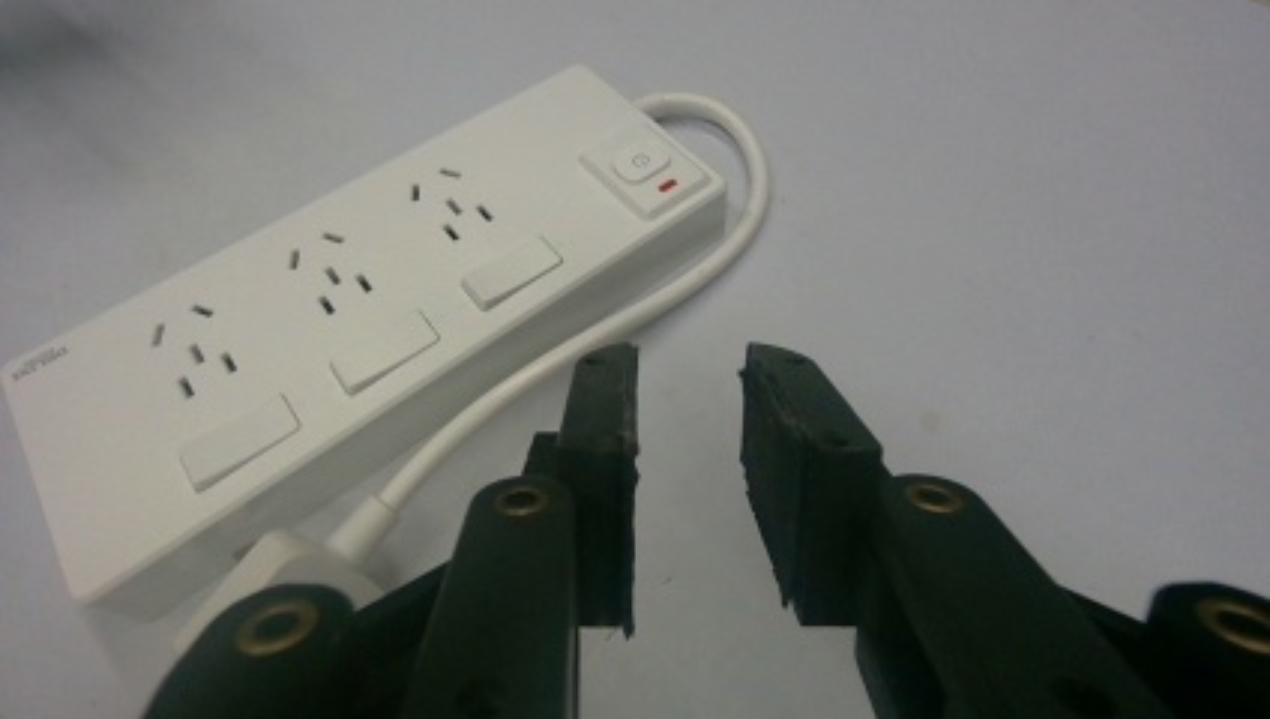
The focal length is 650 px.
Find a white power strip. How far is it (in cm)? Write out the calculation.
Pixel: (268, 375)
Edges: (47, 508), (693, 160)
Size in the image = √((693 − 47)² + (508 − 160)²) = 734 px
Actual size ≈ 20.9 cm
Depth = focal length × actual size / size in the image = 650 × 20.9 / 734 = 18.5 cm
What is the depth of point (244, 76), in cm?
29.3
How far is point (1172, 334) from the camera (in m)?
0.21
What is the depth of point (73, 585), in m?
0.16
